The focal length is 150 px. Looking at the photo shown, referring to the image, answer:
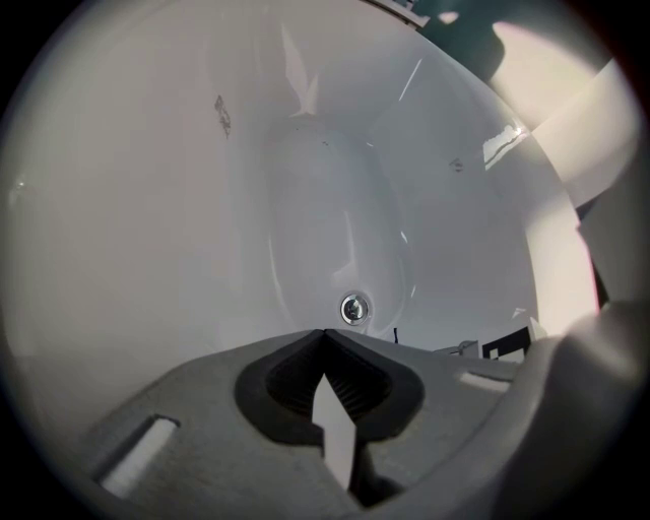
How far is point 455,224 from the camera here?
30.7 centimetres

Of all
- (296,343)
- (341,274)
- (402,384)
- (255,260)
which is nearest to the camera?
(402,384)

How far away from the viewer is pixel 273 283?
286mm

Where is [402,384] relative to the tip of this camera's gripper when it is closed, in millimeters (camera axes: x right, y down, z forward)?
(20, -7, -68)

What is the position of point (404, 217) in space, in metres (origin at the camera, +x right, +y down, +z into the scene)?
(0.232, -0.115, 0.408)

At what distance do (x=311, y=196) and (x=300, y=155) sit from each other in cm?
16.5

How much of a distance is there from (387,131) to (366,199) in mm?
301

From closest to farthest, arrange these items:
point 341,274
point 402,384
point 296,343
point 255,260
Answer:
point 402,384, point 296,343, point 255,260, point 341,274

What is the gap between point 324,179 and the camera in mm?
415

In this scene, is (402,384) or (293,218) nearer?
(402,384)

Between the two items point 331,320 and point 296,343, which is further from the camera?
point 331,320

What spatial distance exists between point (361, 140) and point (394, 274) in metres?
0.518

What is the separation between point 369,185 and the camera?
1.477 ft

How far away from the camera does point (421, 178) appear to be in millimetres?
369

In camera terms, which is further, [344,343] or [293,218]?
[293,218]

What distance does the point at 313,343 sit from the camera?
8.4 cm

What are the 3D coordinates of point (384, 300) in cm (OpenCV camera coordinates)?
(14.4, 10.3, 34.8)

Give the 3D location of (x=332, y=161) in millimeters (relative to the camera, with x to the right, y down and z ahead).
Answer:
(26, -308, 447)

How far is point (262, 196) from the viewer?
1.100 feet

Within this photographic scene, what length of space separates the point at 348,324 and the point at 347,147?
0.574 meters

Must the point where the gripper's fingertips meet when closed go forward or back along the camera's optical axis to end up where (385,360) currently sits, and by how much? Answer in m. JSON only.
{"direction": "back", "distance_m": 0.051}

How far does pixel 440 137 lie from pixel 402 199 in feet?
0.722

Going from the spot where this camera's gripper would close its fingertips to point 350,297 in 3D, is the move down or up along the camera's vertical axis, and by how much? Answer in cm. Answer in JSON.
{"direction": "down", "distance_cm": 3.5}

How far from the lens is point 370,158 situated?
1.599 feet

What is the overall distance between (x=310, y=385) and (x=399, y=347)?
0.062m

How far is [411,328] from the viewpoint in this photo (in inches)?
12.72

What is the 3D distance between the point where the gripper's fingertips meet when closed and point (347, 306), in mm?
225
